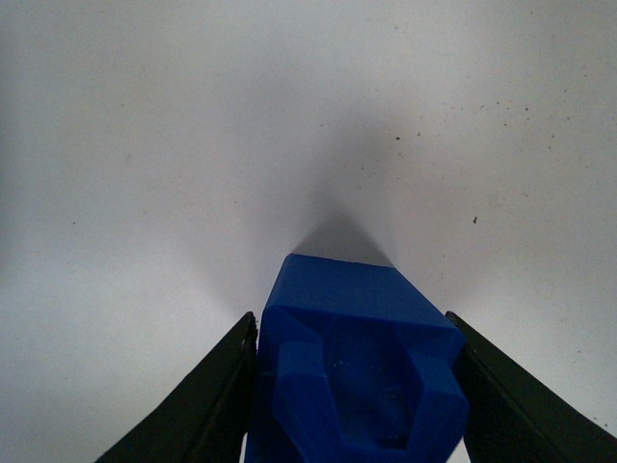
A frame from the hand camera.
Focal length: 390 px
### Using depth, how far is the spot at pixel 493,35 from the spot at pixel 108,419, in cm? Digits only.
22.2

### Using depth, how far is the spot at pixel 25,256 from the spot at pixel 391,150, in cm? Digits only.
15.5

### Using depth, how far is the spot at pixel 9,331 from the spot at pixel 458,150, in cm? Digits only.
19.9

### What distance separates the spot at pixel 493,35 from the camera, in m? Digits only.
0.146

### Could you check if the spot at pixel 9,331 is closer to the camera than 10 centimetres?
no

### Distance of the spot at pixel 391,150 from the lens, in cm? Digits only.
15.0

